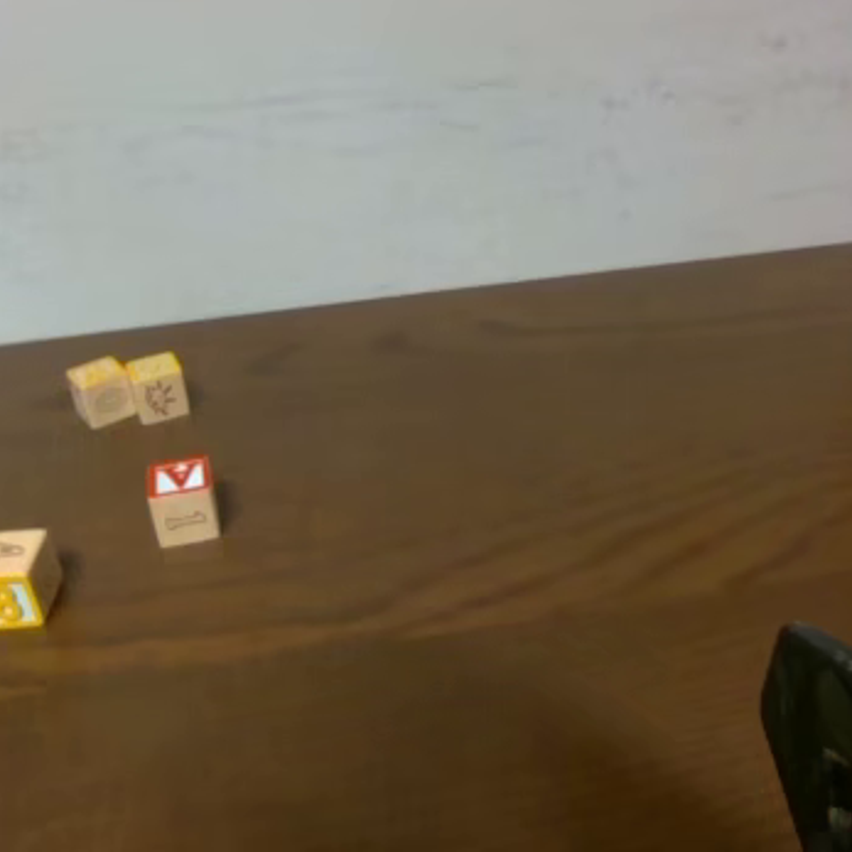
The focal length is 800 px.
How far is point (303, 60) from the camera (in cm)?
53.1
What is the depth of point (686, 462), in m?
0.415
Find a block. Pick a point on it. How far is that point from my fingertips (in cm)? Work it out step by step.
Where the fingertips would meet: pixel (352, 699), depth: about 9.5 cm
Block: pixel (8, 580), depth: about 33.3 cm
Forward = object depth - fingertip depth = 33.3 - 9.5 = 23.8 cm
Right of the fingertips: about -14.5 cm
Down from the fingertips: about 3.8 cm
Total distance = sqrt(forward^2 + right^2 + down^2) = sqrt(23.8^2 + (-14.5)^2 + 3.8^2) = 28.1 cm
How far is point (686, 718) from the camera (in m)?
0.282
